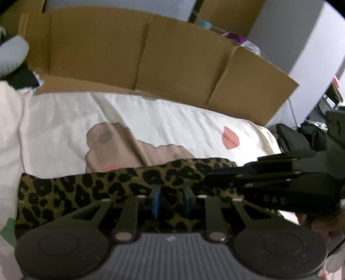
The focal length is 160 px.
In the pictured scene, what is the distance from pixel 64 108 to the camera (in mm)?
256

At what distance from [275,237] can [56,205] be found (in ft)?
0.684

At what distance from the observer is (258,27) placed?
0.415m

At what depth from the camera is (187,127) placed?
13.10 inches

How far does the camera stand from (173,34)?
298mm

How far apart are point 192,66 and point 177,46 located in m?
0.062

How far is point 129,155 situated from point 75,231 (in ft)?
0.625

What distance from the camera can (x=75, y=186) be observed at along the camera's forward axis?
6.53 inches

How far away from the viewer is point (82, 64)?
0.348 m

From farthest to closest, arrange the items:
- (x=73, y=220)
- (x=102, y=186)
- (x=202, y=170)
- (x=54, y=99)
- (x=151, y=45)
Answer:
1. (x=151, y=45)
2. (x=54, y=99)
3. (x=202, y=170)
4. (x=102, y=186)
5. (x=73, y=220)

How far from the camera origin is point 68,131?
0.230 meters

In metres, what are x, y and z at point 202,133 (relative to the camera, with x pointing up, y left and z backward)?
(0.035, -0.069, -0.338)

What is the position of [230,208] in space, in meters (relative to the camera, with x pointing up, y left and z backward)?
(-0.034, -0.035, -0.085)

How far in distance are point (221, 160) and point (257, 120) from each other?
0.304 meters

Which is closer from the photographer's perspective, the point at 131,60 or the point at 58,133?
the point at 58,133

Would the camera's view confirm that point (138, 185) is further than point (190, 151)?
No

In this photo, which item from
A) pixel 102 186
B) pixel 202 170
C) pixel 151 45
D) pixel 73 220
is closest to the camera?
pixel 73 220

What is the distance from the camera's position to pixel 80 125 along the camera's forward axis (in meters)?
0.246

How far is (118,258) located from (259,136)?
0.444m

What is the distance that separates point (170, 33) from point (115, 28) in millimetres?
136

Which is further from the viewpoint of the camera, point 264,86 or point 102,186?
point 264,86

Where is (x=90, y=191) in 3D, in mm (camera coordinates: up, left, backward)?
(-49, 94, -167)

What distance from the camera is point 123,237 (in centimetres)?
5.7
